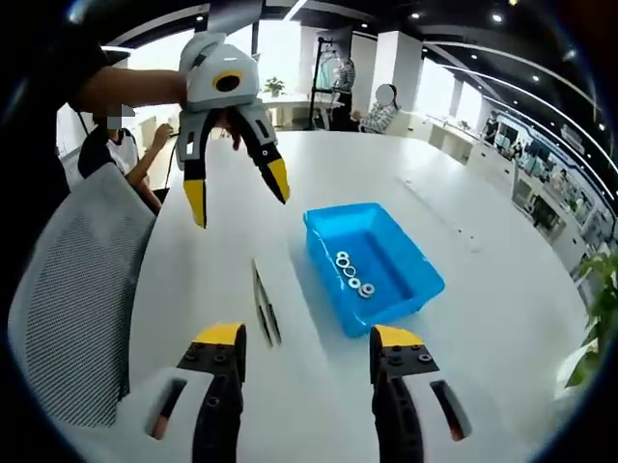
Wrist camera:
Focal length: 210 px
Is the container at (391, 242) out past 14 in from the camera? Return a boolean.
False
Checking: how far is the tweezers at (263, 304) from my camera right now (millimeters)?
222 mm.
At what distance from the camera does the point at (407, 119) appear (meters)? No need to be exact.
2.93 m.
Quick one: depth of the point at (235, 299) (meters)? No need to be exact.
0.22 m.
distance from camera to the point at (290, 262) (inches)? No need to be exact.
11 in.
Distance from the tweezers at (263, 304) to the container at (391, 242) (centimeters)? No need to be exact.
19 cm.
